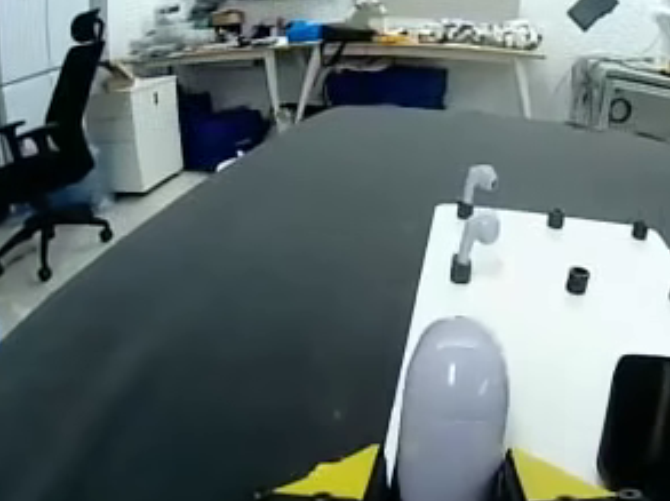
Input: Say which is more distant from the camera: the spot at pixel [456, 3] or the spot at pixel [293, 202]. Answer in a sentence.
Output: The spot at pixel [456, 3] is deeper.
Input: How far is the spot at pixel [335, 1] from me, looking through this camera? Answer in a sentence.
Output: It's 291.9 cm away.
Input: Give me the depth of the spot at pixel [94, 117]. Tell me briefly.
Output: Roughly 249.3 cm.
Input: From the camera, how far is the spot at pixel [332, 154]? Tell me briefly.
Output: Roughly 48.3 cm.
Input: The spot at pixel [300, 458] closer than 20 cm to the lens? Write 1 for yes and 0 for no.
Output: 1
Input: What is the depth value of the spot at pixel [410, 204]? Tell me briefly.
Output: 35.4 cm from the camera.
